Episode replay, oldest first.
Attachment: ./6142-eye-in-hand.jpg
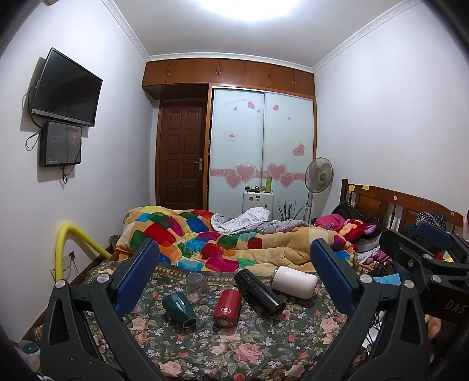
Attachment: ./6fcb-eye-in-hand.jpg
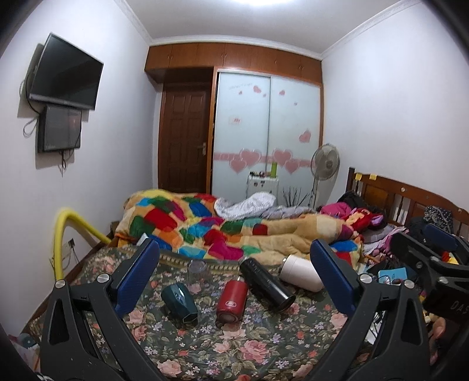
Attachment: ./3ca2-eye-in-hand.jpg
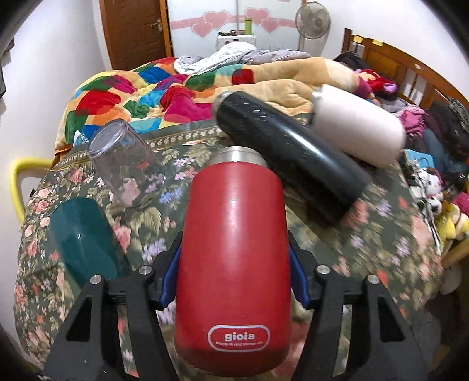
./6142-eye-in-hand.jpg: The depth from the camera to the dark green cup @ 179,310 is 0.352 meters.
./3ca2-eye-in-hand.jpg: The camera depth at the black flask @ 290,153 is 0.154 meters.
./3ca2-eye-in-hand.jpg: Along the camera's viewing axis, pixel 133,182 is 0.171 meters out.
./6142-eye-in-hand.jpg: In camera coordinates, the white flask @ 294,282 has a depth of 0.457 meters.
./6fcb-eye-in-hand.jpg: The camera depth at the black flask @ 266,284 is 0.405 meters.
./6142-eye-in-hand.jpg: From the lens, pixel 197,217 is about 1.245 meters away.
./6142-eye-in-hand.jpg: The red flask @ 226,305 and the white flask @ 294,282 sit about 0.211 meters from each other.
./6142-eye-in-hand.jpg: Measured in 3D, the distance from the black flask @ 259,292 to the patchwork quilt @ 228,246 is 0.542 meters.
